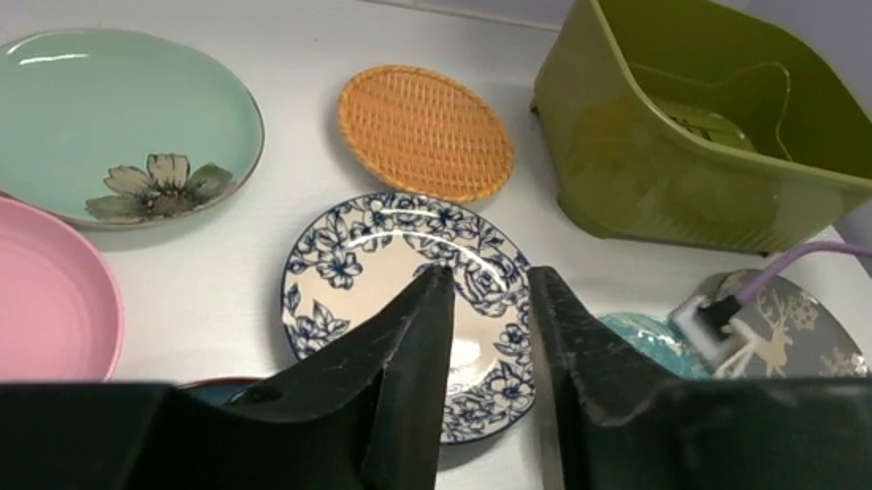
1. Which half, top or bottom, does the mint green plate seen at (129, 129) occupy after the frame is given a three-quarter turn anticlockwise? Answer in JSON.
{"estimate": "top"}
2. Which way should a virtual pan shift the view, left or right, so that the mint green plate seen at (129, 129) drifts toward the centre? Answer in JSON.
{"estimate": "left"}
